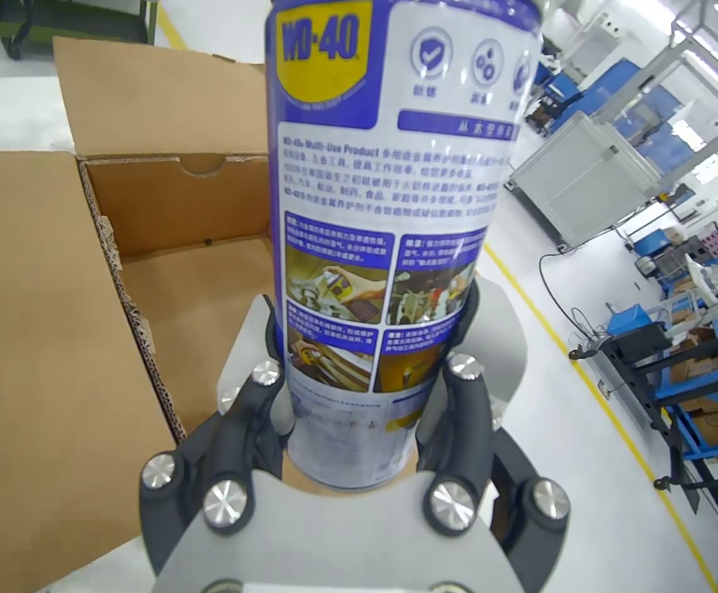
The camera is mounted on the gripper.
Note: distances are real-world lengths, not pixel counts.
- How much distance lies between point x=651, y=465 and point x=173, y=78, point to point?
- 285.6cm
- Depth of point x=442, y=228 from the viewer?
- 7.0cm
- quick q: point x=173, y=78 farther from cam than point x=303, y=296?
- Yes
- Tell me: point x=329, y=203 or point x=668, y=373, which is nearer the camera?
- Point x=329, y=203
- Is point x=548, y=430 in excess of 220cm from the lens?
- No
